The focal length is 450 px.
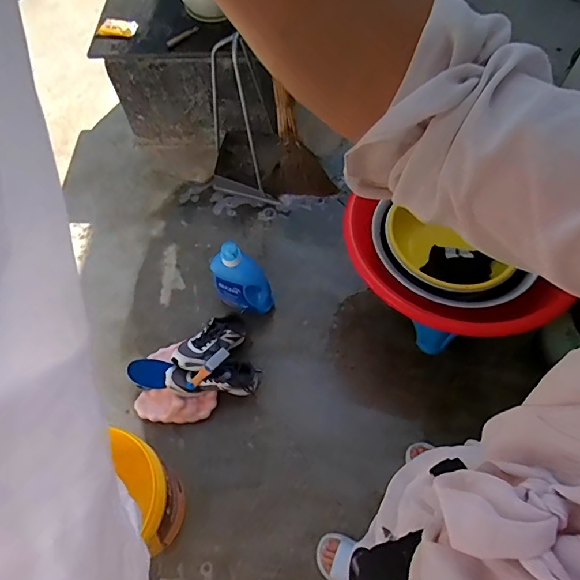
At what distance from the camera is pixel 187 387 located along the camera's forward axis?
1.336 metres

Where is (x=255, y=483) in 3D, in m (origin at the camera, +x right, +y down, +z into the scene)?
(-0.102, 0.568, 1.332)

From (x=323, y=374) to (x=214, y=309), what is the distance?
0.446 m

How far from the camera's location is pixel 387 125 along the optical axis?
237 millimetres

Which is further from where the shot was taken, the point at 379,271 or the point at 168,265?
the point at 168,265

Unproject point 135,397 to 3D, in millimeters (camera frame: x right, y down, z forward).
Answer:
(-488, 340, 1436)

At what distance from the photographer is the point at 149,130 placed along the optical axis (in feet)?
6.161

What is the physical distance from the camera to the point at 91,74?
2208mm

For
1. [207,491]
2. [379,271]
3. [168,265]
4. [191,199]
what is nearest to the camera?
[379,271]

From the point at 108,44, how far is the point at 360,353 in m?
1.396

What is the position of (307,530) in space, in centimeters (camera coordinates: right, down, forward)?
(4.7, 67.0, 126.5)

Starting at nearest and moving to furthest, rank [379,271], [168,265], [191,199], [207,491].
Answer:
[379,271] < [207,491] < [168,265] < [191,199]

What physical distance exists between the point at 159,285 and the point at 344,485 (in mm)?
931

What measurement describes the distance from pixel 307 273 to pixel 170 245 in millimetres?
581

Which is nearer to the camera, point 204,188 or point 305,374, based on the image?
point 305,374

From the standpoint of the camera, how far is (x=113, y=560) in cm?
38.3

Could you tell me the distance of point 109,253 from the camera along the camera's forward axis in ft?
5.821

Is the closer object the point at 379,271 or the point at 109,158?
the point at 379,271

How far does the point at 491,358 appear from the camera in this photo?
1.422m

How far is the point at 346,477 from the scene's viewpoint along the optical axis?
1.314 metres

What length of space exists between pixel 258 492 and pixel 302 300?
2.231 ft

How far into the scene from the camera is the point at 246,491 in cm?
132.1

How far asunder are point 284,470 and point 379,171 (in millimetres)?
1219
